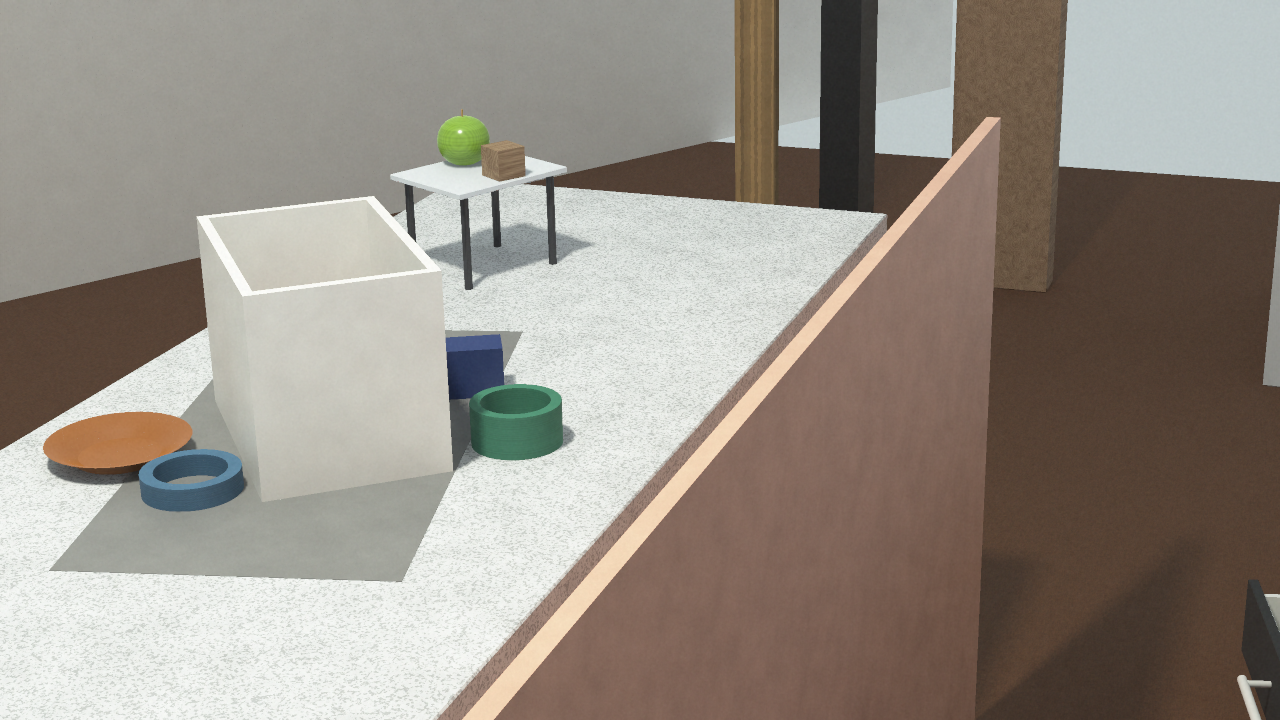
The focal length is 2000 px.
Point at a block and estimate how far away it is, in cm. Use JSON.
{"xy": [473, 364], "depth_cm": 226.8}
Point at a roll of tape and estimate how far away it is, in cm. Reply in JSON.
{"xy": [516, 422], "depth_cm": 209.9}
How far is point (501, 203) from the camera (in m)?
3.036
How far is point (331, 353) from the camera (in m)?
2.000
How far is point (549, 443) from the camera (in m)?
2.124
